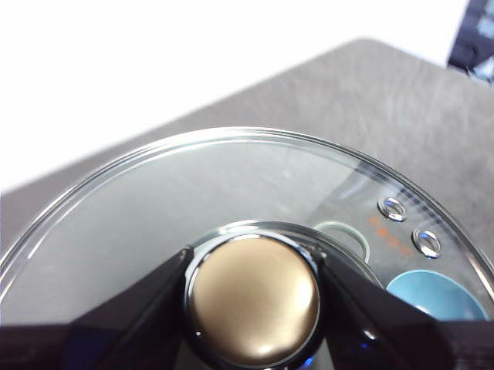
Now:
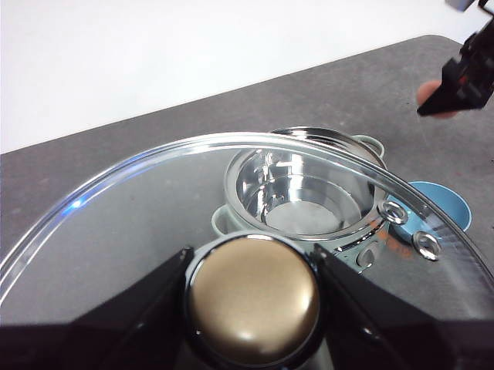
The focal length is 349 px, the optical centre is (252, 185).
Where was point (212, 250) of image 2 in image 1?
moved
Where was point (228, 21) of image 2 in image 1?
[112, 45]
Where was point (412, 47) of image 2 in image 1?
[344, 55]
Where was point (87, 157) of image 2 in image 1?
out of view
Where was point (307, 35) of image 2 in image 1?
[224, 53]
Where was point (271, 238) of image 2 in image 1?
moved
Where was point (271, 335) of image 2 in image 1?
moved
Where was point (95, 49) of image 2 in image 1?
out of view
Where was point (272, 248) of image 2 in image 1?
moved
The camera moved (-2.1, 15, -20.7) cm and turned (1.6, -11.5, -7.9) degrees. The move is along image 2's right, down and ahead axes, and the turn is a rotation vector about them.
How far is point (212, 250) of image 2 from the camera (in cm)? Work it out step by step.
Match in image 1: it moved, so can't triangulate
Depth: about 11.4 cm
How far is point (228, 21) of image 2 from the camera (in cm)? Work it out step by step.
Match in image 1: (112, 45)
Lens distortion: small
Without the rotation = (112, 45) rotated by (-1.6, 11.5, 7.9) degrees = (207, 51)
Disparity in y = 51 - 21 = 30 px
Pixels from centre = 51 - 185 = -134 px
Depth = (focal length * move down - pixels from centre * move ahead) / disparity = (349 * 15 - (-134) * (-20.7)) / 30 = (5235 - 2773.8) / 30 = 2461.2 / 30 = 82.0 cm
